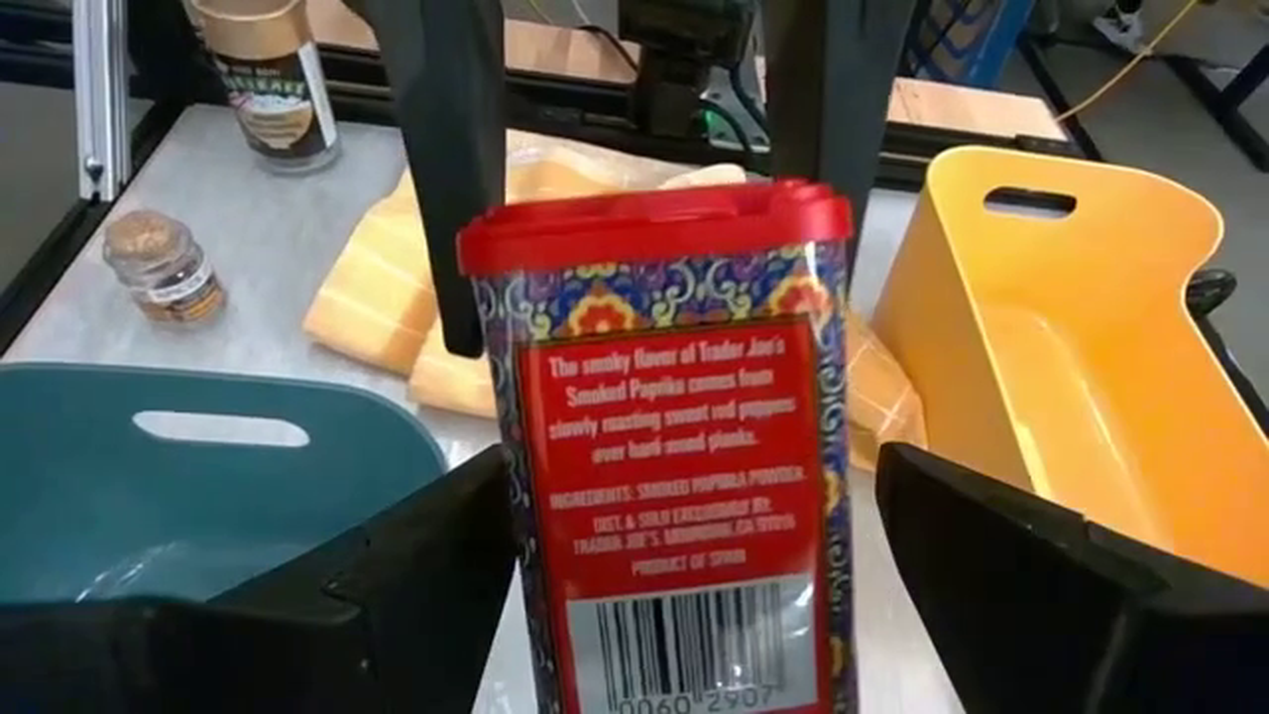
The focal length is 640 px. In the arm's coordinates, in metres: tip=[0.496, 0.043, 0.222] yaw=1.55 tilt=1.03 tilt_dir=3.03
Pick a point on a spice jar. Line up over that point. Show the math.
Spice jar: at (151, 250)
Where the gripper would land: (706, 468)
Gap right in the picture ≈ -0.241 m
Gap up in the picture ≈ 0.188 m
Picture right, in the arm's axes = (cos(yaw), sin(yaw)) = (cos(1.55), sin(1.55)) = (0.021, 1.000)
Picture up, in the arm's axes = (-sin(yaw), cos(yaw)) = (-1.000, 0.021)
Move = gap right × picture right + gap up × picture up = -0.241 × (0.021, 1.000) + 0.188 × (-1.000, 0.021) = (-0.193, -0.237) m
Target = tip + move = (0.496, 0.043) + (-0.193, -0.237) = (0.303, -0.194) m
Length of the move = √((-0.193)² + (-0.237)²) = 0.306 m
Lined up already (within 0.02 m)? 0.306 ≥ 0.02, so no
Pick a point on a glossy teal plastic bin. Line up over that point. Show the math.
Glossy teal plastic bin: at (143, 514)
Where the gripper would land: (706, 468)
Gap right in the picture ≈ -0.203 m
Gap up in the picture ≈ 0.063 m, ignoring height (the point only appears below the landing spot because of the viewpoint)
Picture right, in the arm's axes = (cos(yaw), sin(yaw)) = (cos(1.55), sin(1.55)) = (0.021, 1.000)
Picture up, in the arm's axes = (-sin(yaw), cos(yaw)) = (-1.000, 0.021)
Move = gap right × picture right + gap up × picture up = -0.203 × (0.021, 1.000) + 0.063 × (-1.000, 0.021) = (-0.067, -0.202) m
Target = tip + move = (0.496, 0.043) + (-0.067, -0.202) = (0.429, -0.159) m
Length of the move = √((-0.067)² + (-0.202)²) = 0.213 m
Lined up already (within 0.02 m)? 0.213 ≥ 0.02, so no
